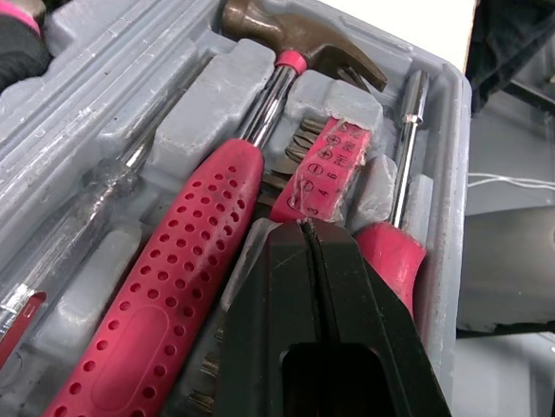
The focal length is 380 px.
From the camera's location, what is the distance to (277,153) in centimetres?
13.1

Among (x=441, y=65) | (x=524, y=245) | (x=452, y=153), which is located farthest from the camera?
(x=524, y=245)

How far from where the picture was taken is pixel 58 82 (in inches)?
4.20

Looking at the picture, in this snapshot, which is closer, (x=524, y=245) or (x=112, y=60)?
(x=112, y=60)

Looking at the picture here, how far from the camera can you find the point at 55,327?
86mm

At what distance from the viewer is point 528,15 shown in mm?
974

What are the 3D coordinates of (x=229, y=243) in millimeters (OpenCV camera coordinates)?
(-13, 9, 103)

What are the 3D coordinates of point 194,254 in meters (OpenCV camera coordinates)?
(-0.021, 0.012, 0.097)

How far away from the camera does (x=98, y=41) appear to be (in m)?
0.117

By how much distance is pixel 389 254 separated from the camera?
109mm

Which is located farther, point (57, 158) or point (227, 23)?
point (227, 23)

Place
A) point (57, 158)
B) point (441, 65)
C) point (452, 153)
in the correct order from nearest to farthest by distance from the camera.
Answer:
point (57, 158) → point (452, 153) → point (441, 65)

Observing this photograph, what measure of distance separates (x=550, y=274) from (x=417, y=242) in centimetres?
21.1

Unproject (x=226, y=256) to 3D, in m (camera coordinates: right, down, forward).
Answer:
(-0.014, 0.013, 0.101)

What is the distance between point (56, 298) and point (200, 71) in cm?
9.3

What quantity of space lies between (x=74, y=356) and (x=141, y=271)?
0.024 m

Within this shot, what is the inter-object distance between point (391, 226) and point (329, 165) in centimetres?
2.8

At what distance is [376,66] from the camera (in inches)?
6.82

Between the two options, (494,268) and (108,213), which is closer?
(108,213)

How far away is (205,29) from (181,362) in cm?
12.8

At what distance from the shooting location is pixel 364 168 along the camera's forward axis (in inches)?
5.27

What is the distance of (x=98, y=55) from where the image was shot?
0.115 meters

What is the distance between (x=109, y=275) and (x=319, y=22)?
0.130 metres
